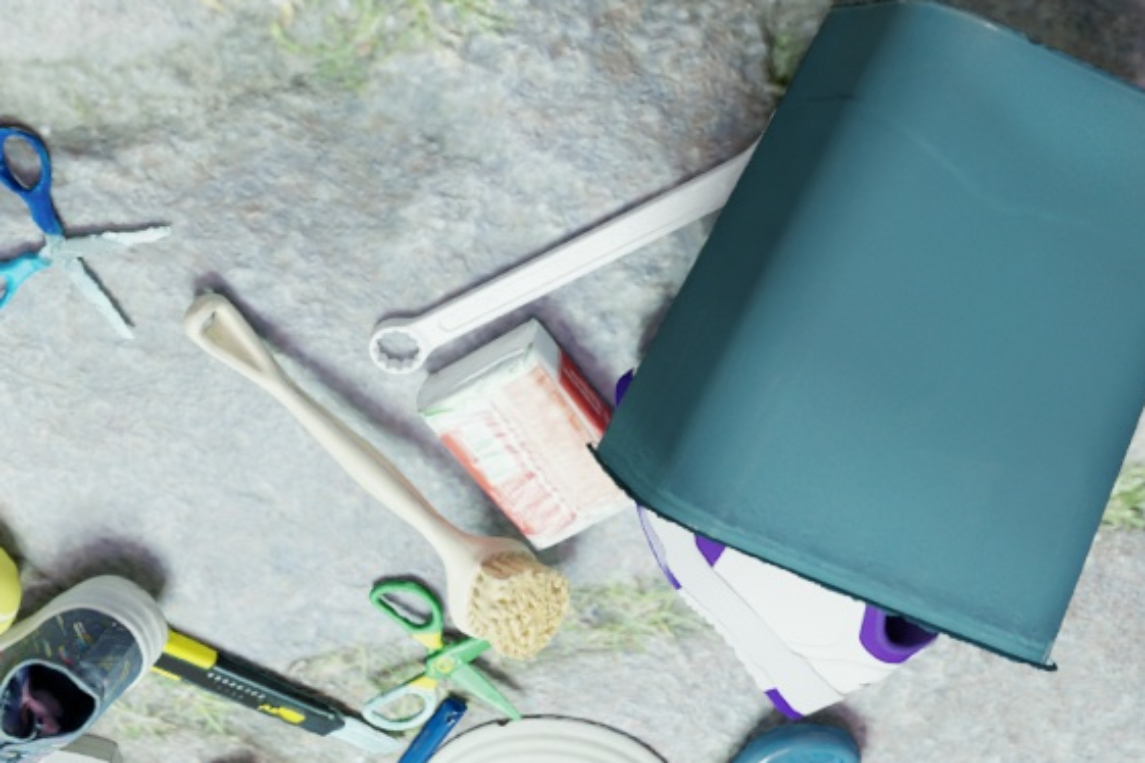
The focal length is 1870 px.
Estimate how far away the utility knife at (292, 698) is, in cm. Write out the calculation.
Opposite edges: (163, 649), (402, 748)
Actual span across the line of sight ≈ 15.9 cm
Span in the image = sqrt((402 - 163)^2 + (748 - 649)^2) = 259 px
Depth = focal length * actual span / span in the image = 1870 * 15.9 / 259 = 114.8 cm
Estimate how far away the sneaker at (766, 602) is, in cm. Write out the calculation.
Opposite edges: (635, 510), (938, 638)
Actual span across the line of sight ≈ 17.0 cm
Span in the image = sqrt((938 - 635)^2 + (638 - 510)^2) = 329 px
Depth = focal length * actual span / span in the image = 1870 * 17.0 / 329 = 96.6 cm
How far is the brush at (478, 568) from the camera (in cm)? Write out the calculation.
Opposite edges: (183, 325), (556, 634)
Actual span across the line of sight ≈ 25.8 cm
Span in the image = sqrt((556 - 183)^2 + (634 - 325)^2) = 484 px
Depth = focal length * actual span / span in the image = 1870 * 25.8 / 484 = 99.7 cm
